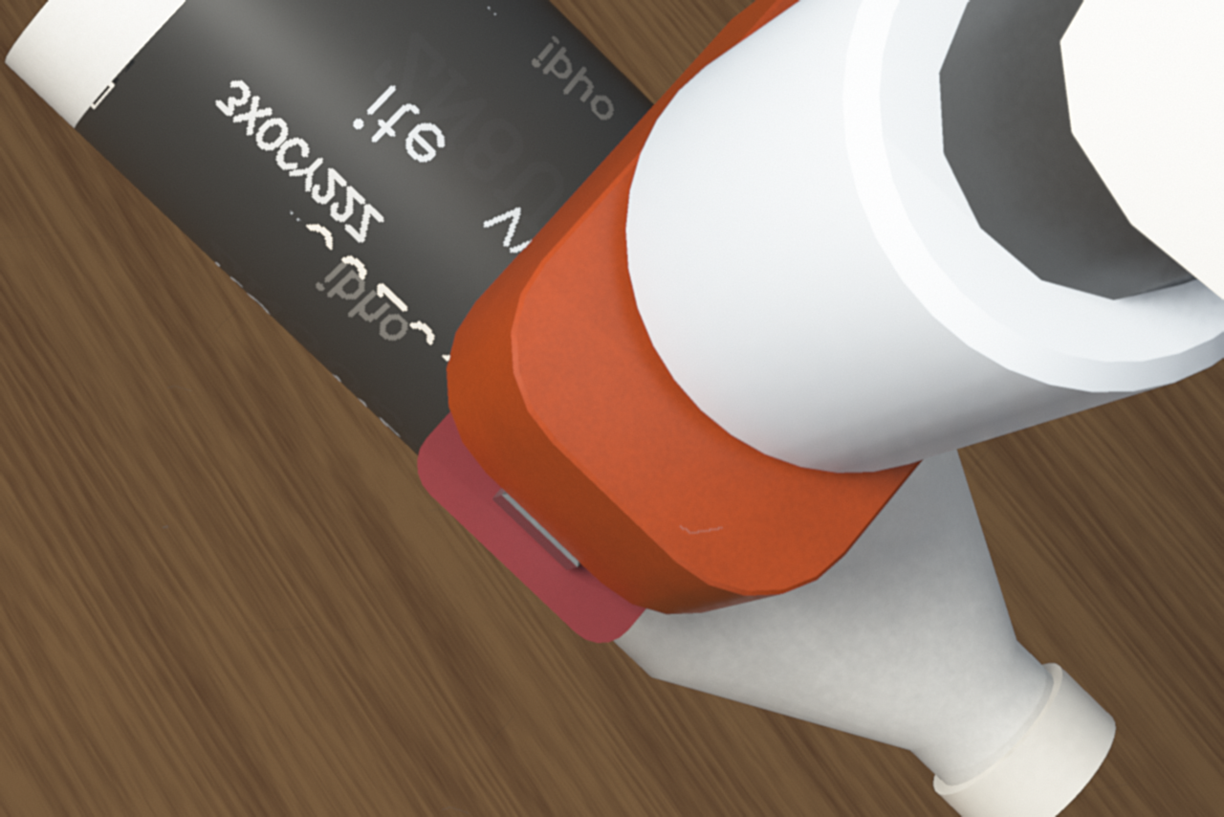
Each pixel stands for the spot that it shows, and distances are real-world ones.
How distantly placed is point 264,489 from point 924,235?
46.62 inches

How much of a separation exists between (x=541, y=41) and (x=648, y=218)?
0.085 meters

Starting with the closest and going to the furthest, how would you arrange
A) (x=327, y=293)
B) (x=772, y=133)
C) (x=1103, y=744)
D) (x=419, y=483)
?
1. (x=772, y=133)
2. (x=327, y=293)
3. (x=1103, y=744)
4. (x=419, y=483)

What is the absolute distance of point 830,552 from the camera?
41.5 centimetres

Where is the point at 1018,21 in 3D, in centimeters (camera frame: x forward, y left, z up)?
(32.5, -4.3, 4.1)

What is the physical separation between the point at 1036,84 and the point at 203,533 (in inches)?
47.23

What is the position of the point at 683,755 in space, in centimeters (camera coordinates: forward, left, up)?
(142.1, -3.3, -16.2)

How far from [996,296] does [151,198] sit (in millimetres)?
189

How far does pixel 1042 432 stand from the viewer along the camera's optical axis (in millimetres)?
1511

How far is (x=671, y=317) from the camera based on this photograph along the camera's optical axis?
15.70 inches

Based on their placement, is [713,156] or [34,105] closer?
[713,156]

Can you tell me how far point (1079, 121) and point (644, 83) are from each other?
1.358 meters

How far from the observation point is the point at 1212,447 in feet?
4.937

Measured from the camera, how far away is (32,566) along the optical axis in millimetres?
1482

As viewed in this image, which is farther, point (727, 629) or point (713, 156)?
point (727, 629)

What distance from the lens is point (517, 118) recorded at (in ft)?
1.538

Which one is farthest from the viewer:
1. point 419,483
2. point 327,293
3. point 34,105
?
point 34,105

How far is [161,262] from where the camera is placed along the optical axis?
157.8 cm

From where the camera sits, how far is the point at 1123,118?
0.281 meters

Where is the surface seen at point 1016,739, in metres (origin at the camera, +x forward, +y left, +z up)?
(0.505, -0.067, -0.055)

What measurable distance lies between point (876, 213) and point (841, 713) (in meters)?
0.177

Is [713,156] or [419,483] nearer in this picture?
[713,156]

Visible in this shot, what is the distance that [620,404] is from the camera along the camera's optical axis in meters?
0.408
